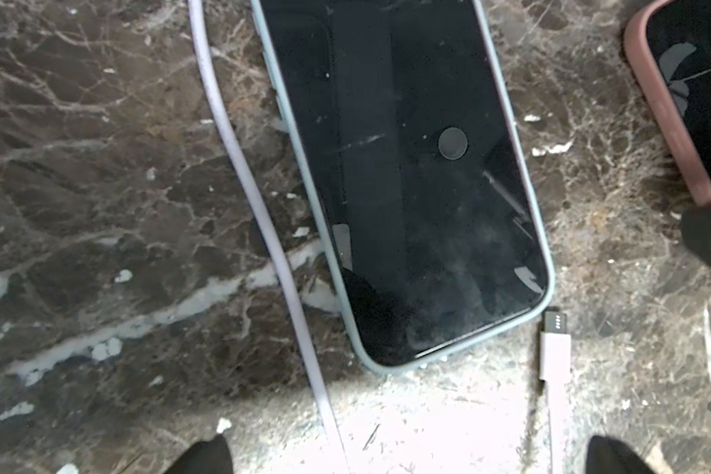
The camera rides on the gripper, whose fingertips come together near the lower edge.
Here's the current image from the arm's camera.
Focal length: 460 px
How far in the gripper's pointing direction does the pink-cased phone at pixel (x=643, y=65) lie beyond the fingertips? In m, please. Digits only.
0.120

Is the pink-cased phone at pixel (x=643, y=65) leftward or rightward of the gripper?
right

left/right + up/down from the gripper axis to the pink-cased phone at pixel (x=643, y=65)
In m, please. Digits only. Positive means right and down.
0.093, -0.051

